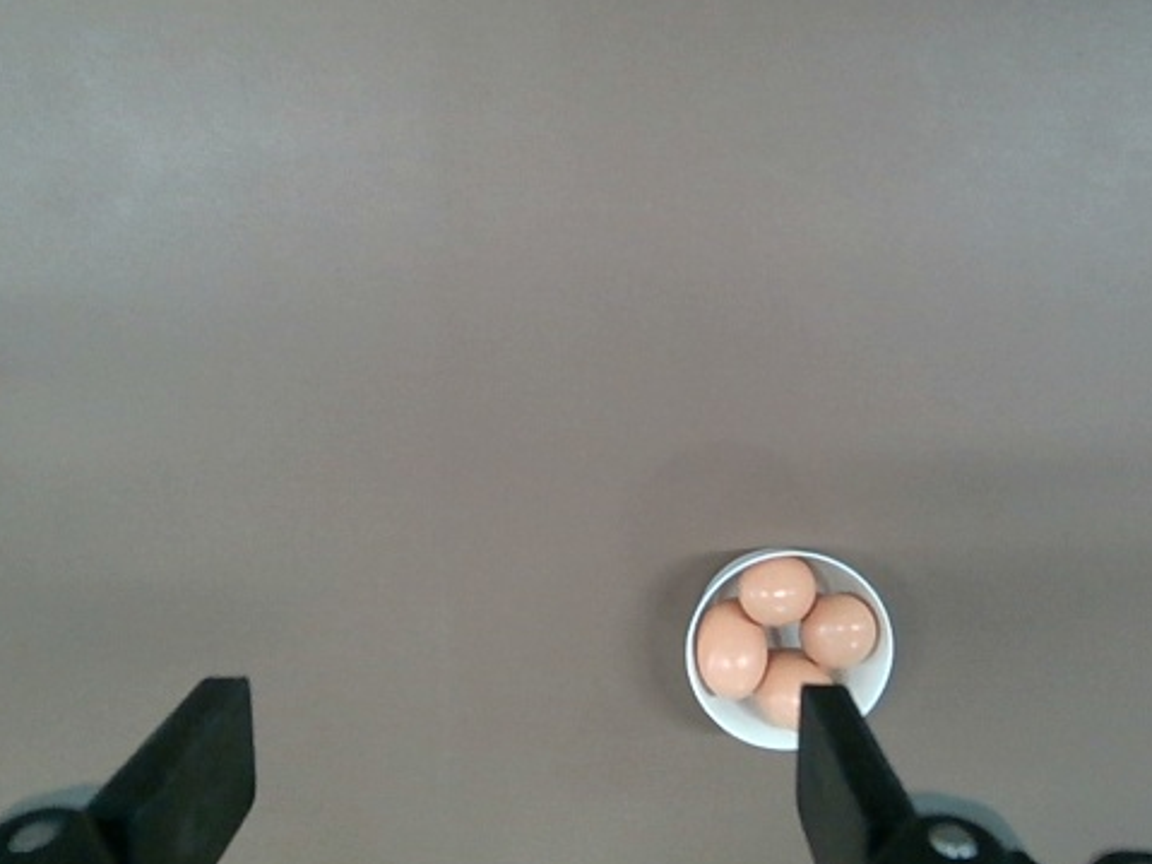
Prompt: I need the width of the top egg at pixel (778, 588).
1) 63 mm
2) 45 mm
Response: 2

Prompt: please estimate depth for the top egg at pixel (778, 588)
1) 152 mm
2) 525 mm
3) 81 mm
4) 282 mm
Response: 2

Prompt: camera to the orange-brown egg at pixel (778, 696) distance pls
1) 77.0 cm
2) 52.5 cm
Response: 2

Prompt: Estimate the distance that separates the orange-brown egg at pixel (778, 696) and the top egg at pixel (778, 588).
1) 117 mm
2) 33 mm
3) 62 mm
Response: 3

